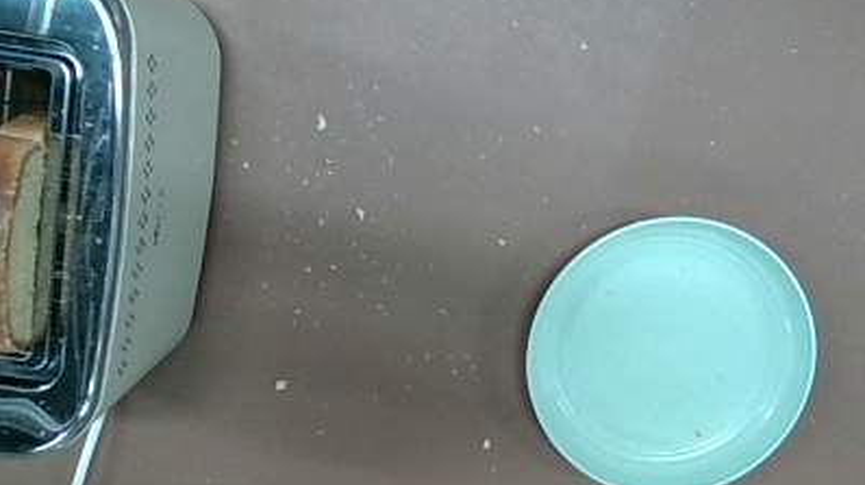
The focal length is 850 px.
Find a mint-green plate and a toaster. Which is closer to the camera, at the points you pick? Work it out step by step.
Mint-green plate: pixel (674, 336), depth ≈ 59.0 cm
Toaster: pixel (22, 27), depth ≈ 37.3 cm
Compare the depths: 37.3 < 59.0
Answer: toaster
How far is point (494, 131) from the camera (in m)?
0.57
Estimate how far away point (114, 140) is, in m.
0.39
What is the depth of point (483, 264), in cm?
58.3
